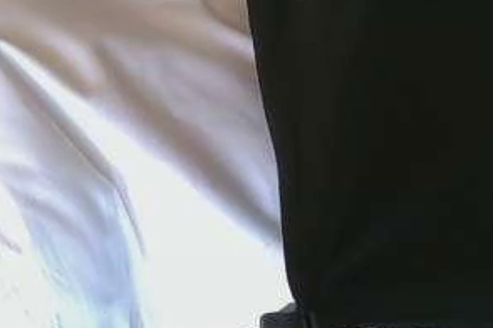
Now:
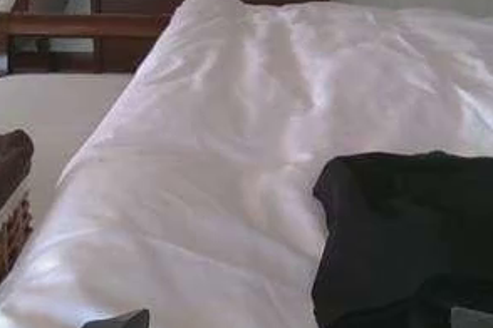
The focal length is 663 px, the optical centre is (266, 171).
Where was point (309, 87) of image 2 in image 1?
out of view
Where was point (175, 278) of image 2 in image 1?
out of view
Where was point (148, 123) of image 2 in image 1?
out of view
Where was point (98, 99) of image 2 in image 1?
out of view
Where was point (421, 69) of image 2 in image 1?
out of view
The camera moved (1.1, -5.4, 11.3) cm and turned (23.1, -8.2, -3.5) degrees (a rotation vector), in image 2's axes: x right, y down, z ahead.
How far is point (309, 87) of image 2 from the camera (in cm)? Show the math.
Match in image 1: out of view, so can't triangulate
Depth ≈ 90.3 cm
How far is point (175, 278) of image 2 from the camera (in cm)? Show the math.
Match in image 1: out of view, so can't triangulate
Depth ≈ 41.3 cm
